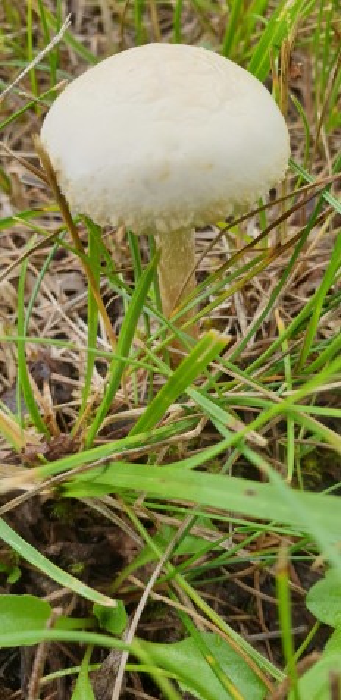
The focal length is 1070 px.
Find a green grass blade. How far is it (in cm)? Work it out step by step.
Location: (124, 347)
Endpoints: (88, 446), (155, 257)
Size in pixels = sqrt((155 - 88)^2 + (446 - 257)^2) = 201 px
True size: about 4.3 cm
Depth = focal length * true size / size in pixels = 1070 * 4.3 / 201 = 22.9 cm
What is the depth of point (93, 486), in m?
0.23
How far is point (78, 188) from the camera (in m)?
0.21
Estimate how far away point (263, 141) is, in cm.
21.6
